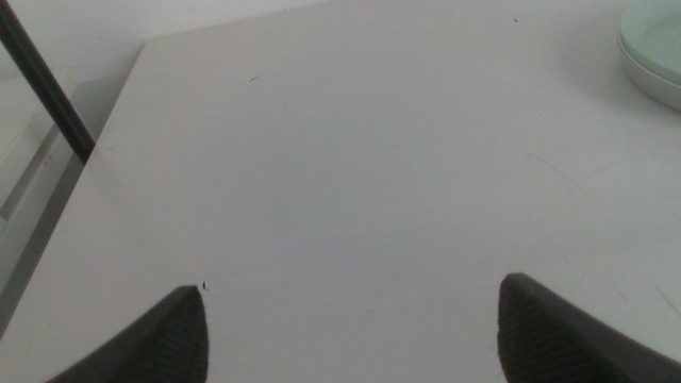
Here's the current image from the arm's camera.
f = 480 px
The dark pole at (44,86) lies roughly 37.0 cm from the fingertips.
